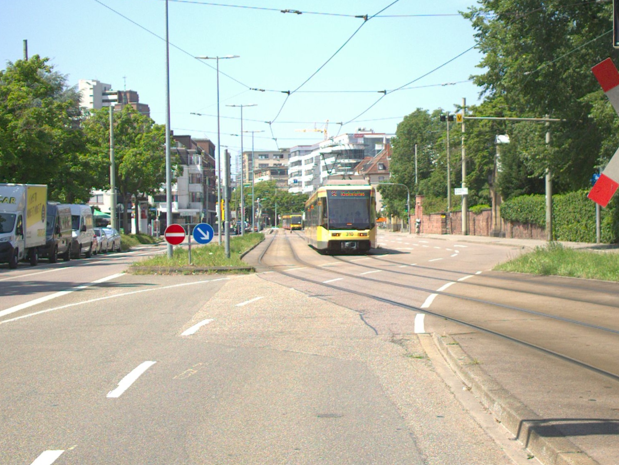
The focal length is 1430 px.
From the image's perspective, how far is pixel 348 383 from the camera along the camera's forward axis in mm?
12839

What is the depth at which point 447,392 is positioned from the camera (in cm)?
1212

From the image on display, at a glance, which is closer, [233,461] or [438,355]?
[233,461]

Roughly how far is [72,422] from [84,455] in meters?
1.38

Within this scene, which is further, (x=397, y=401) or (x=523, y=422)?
(x=397, y=401)

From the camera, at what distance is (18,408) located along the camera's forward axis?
1131 centimetres

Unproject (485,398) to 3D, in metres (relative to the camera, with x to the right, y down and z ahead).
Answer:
(1.44, 1.35, 11.70)

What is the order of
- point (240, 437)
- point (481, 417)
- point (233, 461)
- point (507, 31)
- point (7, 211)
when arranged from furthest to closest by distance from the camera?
point (507, 31) → point (7, 211) → point (481, 417) → point (240, 437) → point (233, 461)

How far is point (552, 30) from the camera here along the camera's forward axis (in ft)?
173

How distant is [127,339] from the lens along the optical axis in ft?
57.7

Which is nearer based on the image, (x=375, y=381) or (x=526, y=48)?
(x=375, y=381)

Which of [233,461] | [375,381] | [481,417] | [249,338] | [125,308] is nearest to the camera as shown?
[233,461]

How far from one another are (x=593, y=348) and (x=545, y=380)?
306cm

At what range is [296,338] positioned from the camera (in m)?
17.5

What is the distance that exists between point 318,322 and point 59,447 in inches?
420

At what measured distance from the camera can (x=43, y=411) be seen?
36.8 feet

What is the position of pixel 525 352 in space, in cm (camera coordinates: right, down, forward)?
(225, 124, 1489)

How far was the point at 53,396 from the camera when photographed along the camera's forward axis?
39.7ft

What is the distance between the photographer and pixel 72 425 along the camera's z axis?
34.2ft

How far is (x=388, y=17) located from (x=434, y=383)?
57.1 ft

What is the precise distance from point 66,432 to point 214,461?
165 cm

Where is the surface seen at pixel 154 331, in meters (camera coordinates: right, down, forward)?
(-2.07, 1.30, 19.01)

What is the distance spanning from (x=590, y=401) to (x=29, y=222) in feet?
143
